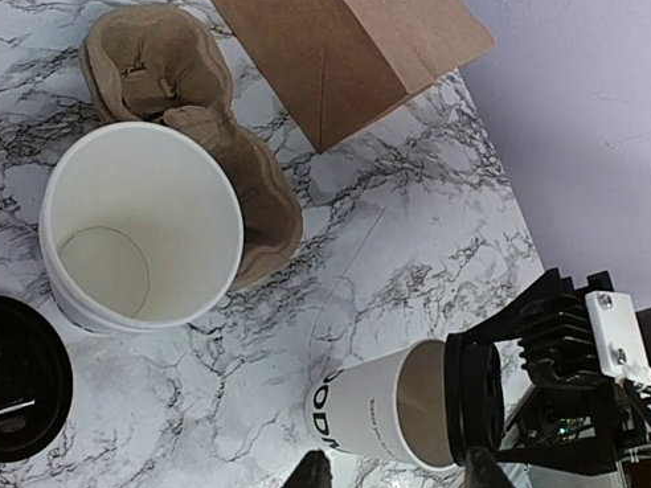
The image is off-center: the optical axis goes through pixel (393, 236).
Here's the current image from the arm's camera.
[request] Tell me the coordinates of the cup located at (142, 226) in the camera's frame of reference, where the axes are x right, y up, z backward, in cm.
[reply] -14.7, 0.5, -23.4
[request] Give the black lid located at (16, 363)'s coordinates in the camera frame, in cm, with axes x right, y up, z backward.
[reply] -21.1, -7.1, -18.2
